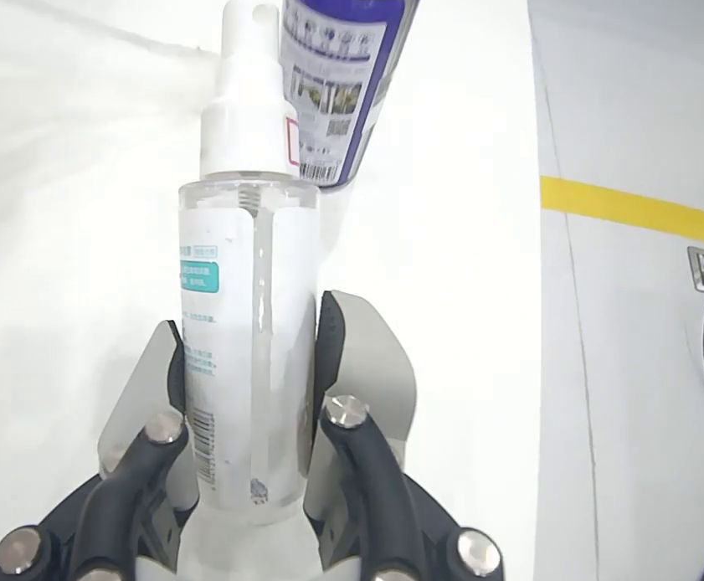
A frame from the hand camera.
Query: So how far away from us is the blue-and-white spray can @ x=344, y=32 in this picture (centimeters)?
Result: Approximately 12.4 cm.
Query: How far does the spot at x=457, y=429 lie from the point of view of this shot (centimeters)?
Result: Its depth is about 17.1 cm.
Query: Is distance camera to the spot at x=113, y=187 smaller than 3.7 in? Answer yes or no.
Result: no
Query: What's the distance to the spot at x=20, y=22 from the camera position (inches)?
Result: Its depth is about 8.1 in.
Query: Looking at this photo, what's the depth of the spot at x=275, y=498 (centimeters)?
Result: 10.2 cm from the camera.
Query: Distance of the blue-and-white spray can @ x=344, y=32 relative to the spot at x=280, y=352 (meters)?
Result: Estimated: 0.098 m.
